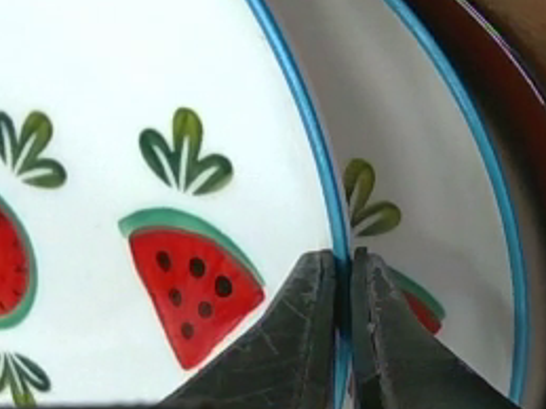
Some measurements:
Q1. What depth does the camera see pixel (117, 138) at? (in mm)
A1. 176

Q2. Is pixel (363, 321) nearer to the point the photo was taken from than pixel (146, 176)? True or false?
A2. true

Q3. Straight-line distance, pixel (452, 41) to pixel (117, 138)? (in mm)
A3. 72

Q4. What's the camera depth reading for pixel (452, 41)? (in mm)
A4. 164

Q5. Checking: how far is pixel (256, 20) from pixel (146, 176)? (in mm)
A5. 48

